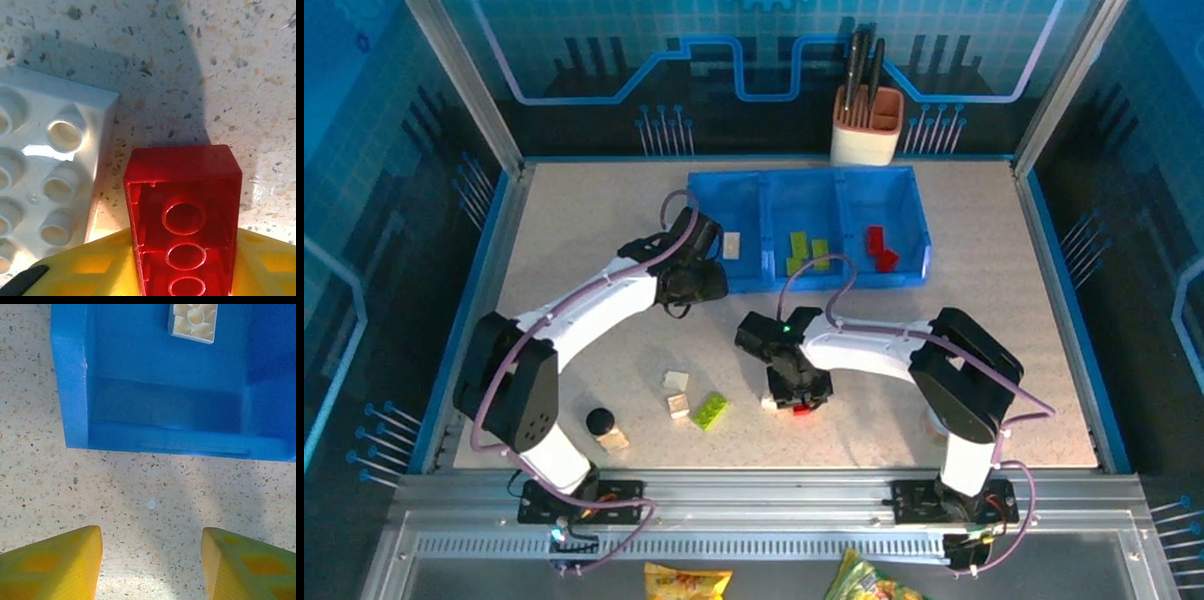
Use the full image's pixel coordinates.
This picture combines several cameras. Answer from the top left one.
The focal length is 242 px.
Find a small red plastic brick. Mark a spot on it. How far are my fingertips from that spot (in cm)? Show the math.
Where the fingertips would meet: at (185, 240), depth ≈ 9.3 cm
Small red plastic brick: at (183, 203), depth ≈ 7.3 cm
Ahead = object depth − fingertip depth = 7.3 − 9.3 = -2.0 cm
Right of the fingertips ≈ -0.1 cm
Down from the fingertips ≈ -1.8 cm
Straight-line distance = √(ahead² + right² + down²) = √((-2.0)² + (-0.1)² + (-1.8)²) = 2.7 cm
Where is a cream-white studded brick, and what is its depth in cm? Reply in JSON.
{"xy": [39, 185], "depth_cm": 6.7}
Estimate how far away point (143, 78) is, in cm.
7.5
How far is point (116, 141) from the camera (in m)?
0.083
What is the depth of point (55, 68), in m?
0.072
